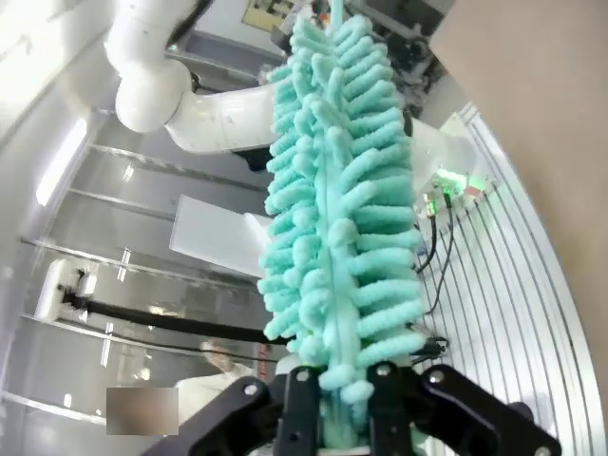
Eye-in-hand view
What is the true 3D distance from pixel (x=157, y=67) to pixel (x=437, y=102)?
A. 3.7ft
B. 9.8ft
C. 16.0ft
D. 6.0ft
D.
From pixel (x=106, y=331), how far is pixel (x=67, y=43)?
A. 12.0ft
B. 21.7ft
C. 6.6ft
C.
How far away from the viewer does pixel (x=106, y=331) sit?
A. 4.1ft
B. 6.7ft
B.
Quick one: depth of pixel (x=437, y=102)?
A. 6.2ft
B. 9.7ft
A.
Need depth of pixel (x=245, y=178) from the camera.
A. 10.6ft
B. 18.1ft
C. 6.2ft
A.
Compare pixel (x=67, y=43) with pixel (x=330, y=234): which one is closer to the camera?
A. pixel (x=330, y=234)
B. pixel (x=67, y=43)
A.
